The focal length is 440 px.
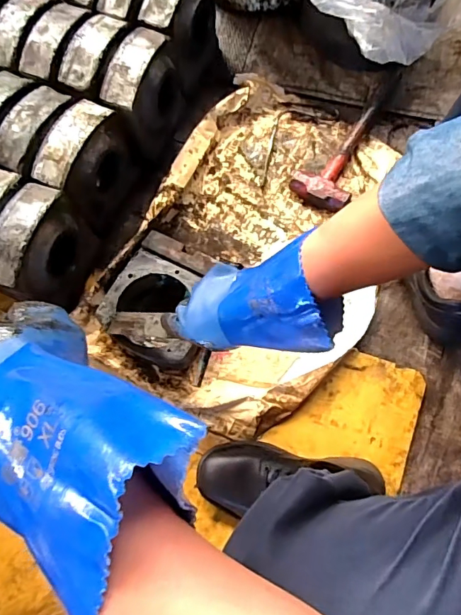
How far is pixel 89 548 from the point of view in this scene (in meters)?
0.176

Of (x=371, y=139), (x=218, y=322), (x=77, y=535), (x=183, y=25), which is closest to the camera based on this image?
(x=77, y=535)

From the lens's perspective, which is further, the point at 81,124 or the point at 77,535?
the point at 81,124

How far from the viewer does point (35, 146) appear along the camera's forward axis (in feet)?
2.151

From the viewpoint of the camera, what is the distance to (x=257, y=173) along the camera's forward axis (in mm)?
814

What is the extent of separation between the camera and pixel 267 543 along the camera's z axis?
0.839 ft

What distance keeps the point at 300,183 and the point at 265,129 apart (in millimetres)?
145

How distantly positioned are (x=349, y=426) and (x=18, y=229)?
563 millimetres

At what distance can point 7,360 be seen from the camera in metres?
0.231

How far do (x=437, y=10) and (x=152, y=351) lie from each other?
73.5 cm

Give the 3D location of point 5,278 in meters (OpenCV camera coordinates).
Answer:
(-0.302, -0.042, 0.604)

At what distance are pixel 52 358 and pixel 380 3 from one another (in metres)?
0.767

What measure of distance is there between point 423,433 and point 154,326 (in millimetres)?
447

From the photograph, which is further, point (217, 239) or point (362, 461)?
point (217, 239)

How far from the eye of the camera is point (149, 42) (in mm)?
702

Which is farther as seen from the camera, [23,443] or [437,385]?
[437,385]

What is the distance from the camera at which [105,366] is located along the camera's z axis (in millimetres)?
708

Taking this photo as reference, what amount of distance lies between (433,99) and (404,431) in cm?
61.8

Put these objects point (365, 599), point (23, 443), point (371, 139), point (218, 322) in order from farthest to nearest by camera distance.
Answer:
1. point (371, 139)
2. point (218, 322)
3. point (365, 599)
4. point (23, 443)

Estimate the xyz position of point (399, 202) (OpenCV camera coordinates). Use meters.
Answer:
(0.121, -0.077, 0.310)

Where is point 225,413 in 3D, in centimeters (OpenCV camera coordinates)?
(-0.6, 16.1, 69.2)

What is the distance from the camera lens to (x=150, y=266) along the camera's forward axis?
27.62 inches

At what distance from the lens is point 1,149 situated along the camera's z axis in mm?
660
